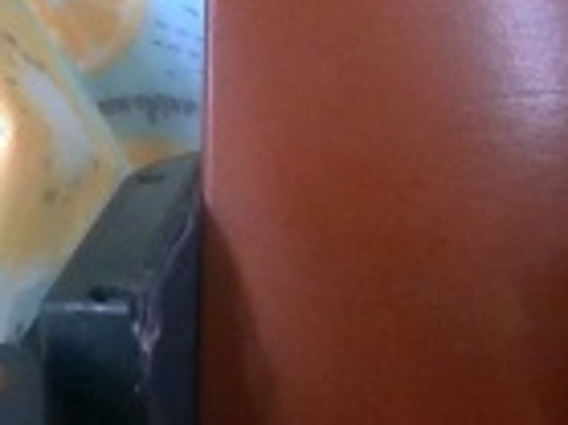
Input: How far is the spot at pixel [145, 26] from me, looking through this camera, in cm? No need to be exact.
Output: About 18 cm
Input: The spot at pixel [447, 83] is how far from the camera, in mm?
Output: About 91 mm
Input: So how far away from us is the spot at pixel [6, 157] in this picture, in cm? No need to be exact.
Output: About 10 cm
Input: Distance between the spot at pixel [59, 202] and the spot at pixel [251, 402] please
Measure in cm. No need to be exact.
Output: About 3 cm
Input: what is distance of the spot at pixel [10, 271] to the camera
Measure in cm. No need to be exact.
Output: About 10 cm
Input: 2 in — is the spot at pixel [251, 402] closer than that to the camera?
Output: No
